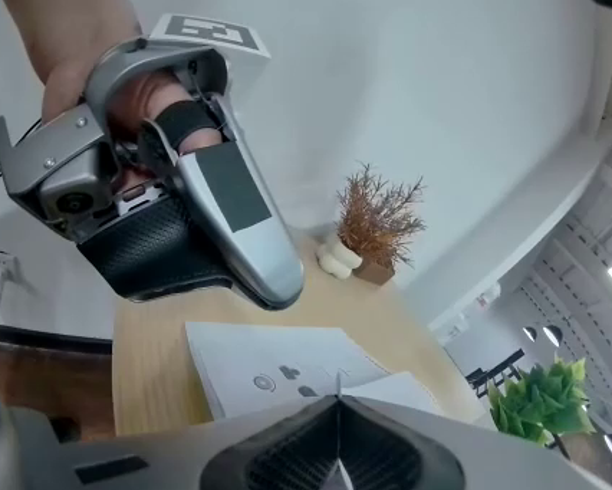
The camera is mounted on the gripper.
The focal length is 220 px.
How far is pixel (345, 347) from me, looking through this camera in millimeters?

308 millimeters

Out of pixel (466, 178) and pixel (148, 249), which one is the farther away?

pixel (466, 178)

please estimate depth for pixel (266, 278)
(Unit: millimeters)

93 millimeters

